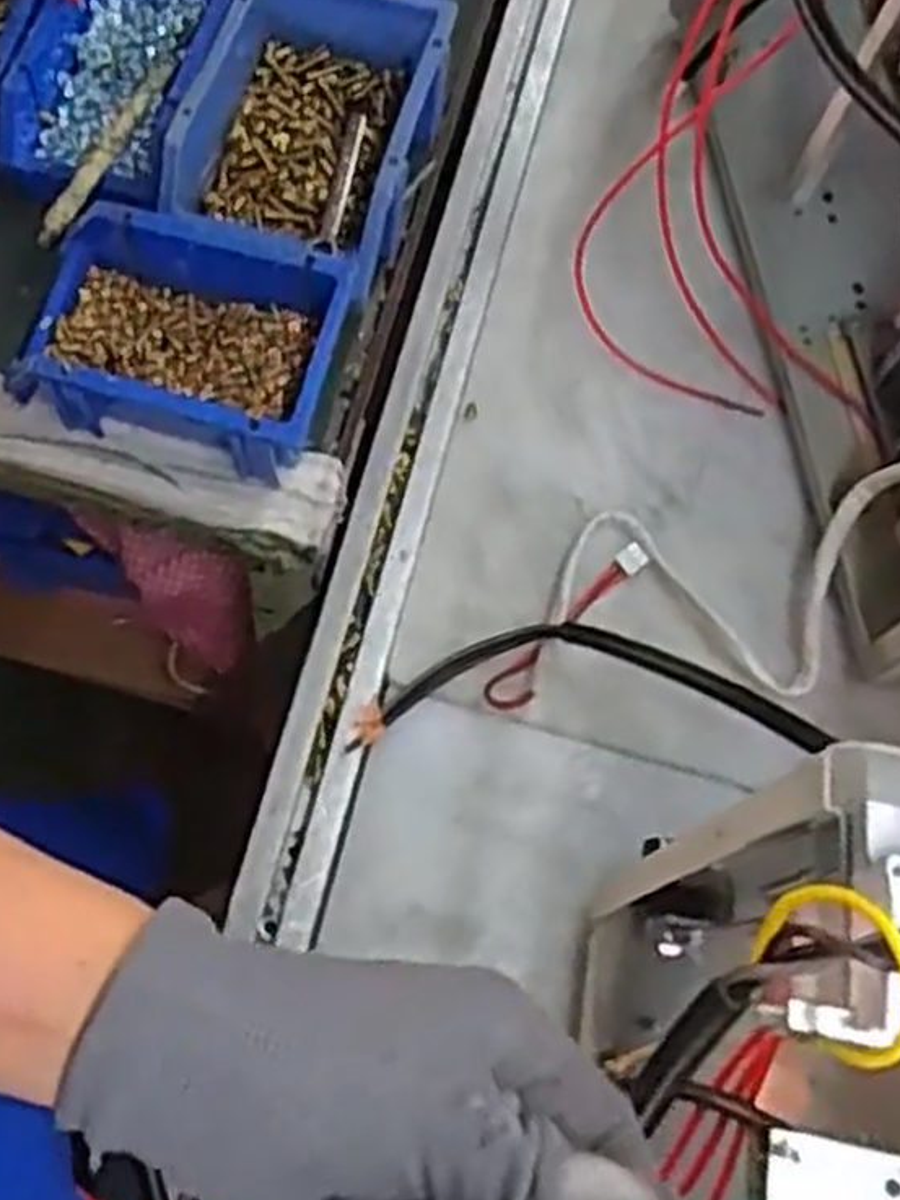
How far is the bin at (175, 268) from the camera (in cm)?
64.3
